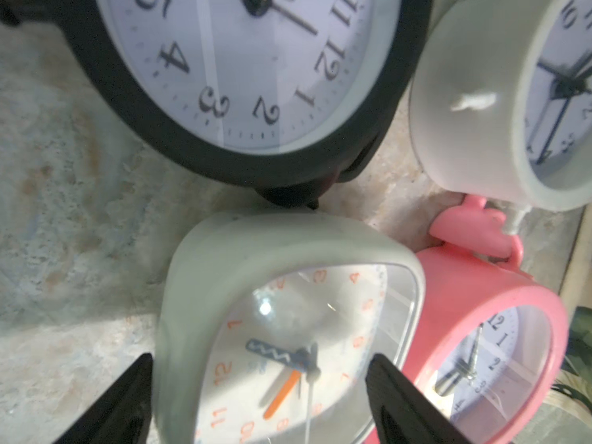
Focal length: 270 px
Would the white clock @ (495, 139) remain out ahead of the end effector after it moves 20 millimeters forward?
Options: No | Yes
Yes
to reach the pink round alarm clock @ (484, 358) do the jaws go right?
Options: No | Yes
Yes
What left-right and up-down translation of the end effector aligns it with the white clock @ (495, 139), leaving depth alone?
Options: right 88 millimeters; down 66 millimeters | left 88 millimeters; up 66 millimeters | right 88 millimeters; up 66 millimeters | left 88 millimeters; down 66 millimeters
right 88 millimeters; up 66 millimeters
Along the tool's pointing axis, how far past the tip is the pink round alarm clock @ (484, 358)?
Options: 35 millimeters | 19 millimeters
35 millimeters
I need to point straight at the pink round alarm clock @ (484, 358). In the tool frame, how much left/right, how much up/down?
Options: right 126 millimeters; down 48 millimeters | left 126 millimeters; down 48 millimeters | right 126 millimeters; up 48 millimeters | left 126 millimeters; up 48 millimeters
right 126 millimeters; down 48 millimeters
